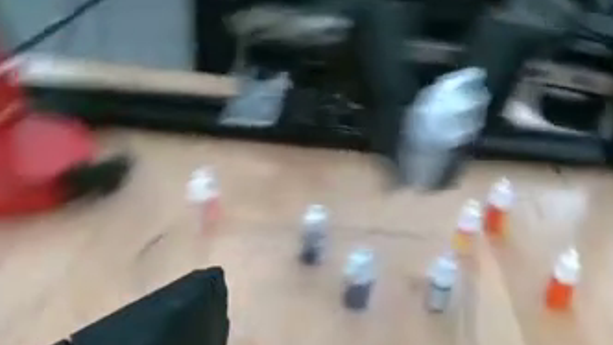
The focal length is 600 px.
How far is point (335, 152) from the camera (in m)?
0.623
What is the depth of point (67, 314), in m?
0.390
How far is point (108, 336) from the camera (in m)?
0.075
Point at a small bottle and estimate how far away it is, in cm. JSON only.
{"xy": [564, 279], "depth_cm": 45.2}
